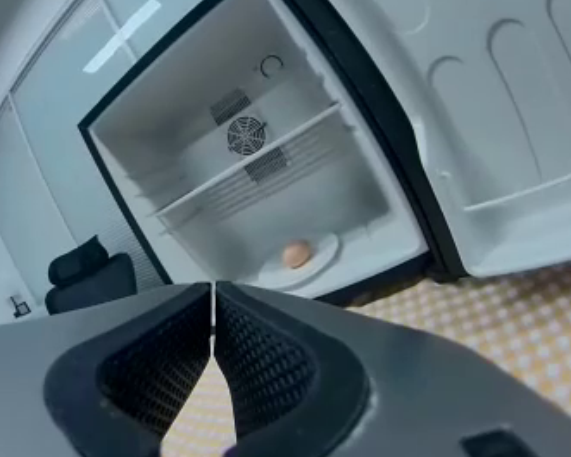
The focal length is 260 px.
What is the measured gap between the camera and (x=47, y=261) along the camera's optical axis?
1.533m

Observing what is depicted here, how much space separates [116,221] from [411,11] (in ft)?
5.086

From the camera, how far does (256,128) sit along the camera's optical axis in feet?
1.644

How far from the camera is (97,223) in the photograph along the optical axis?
1317mm

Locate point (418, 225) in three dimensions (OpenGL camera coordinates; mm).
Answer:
(167, -1, -336)

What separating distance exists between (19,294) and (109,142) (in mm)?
2637

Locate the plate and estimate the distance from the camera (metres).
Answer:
(330,254), 0.446 metres

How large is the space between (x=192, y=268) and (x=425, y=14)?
489 millimetres

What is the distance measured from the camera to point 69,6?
79.5 centimetres

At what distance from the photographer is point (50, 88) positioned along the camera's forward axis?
39.84 inches

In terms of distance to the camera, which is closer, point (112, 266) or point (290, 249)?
point (290, 249)

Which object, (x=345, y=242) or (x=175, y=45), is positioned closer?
(x=175, y=45)

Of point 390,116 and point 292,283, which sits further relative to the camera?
point 292,283

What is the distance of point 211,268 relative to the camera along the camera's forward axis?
52.1cm

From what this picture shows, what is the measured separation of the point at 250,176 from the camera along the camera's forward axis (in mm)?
555

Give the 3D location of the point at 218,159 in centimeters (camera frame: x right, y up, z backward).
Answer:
(-14.4, 14.9, -54.5)

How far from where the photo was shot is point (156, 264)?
0.422 meters

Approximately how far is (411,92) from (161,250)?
1.377ft
